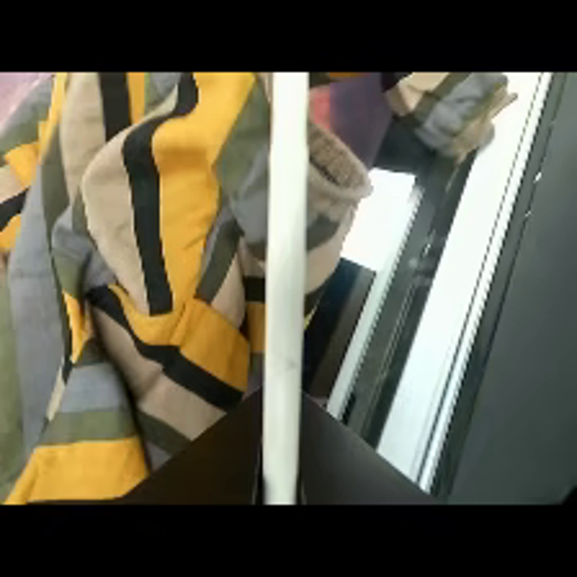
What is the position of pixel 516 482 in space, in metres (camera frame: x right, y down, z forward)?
(0.154, 0.114, 0.383)

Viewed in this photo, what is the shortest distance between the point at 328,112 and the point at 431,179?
106mm

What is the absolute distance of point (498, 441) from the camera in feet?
1.293

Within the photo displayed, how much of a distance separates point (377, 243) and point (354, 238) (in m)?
0.019

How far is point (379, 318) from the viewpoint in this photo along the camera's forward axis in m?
0.475

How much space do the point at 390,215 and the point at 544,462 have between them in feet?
0.728

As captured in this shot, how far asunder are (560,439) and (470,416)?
0.187 feet

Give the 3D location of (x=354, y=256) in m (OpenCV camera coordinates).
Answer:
(0.068, -0.034, 0.492)

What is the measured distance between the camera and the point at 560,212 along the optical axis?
477 mm

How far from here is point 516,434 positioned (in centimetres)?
39.7

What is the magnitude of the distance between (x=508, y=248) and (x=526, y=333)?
8.4cm

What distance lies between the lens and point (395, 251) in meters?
0.497

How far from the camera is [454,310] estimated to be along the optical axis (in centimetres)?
48.1

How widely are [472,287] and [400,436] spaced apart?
136 millimetres

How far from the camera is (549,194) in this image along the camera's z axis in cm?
48.5

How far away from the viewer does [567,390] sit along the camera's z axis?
411 mm

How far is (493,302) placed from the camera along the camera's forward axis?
1.504 feet

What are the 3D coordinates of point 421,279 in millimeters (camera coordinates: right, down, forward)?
(121, -16, 489)
